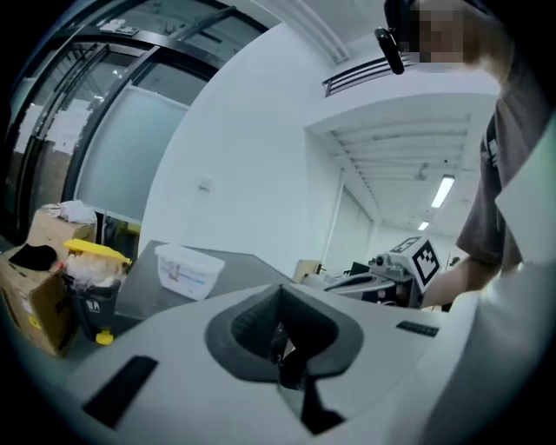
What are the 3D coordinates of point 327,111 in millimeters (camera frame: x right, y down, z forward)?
(566, -1294, 1239)

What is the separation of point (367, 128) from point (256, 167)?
1588mm

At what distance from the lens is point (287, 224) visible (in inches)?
59.12

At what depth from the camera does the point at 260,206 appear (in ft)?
4.10

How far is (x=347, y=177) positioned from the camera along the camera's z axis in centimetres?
241.7

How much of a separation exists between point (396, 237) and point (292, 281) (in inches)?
206.23

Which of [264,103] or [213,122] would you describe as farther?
[264,103]

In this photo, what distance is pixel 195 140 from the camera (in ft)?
2.63

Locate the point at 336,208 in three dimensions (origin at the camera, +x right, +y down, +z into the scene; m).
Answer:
(0.982, -0.215, 2.137)

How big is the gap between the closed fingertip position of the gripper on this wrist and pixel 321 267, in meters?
2.07

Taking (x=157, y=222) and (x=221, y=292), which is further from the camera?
(x=157, y=222)

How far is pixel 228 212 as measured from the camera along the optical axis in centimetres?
107.1

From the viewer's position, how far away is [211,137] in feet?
2.86

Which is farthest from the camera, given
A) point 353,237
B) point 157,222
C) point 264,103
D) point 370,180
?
point 353,237

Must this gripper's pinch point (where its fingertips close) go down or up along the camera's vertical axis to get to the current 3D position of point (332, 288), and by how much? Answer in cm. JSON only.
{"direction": "down", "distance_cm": 5.7}

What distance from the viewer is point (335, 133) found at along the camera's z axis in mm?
1694

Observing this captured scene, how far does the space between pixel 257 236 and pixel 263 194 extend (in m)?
0.42

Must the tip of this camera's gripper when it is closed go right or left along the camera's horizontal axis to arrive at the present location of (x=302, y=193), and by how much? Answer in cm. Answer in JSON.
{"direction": "right", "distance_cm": 28.1}

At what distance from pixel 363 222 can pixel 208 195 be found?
13.943ft

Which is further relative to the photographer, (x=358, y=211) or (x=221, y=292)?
(x=358, y=211)

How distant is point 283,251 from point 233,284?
3.823ft

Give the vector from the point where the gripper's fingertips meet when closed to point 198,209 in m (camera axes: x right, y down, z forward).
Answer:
(-0.629, -0.143, 0.804)

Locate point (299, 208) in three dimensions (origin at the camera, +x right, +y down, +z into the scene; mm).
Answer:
(245, -154, 1589)

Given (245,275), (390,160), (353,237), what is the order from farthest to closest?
1. (353,237)
2. (390,160)
3. (245,275)

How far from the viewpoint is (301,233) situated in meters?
1.68

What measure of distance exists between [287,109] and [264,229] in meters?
1.41

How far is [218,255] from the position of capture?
0.61m
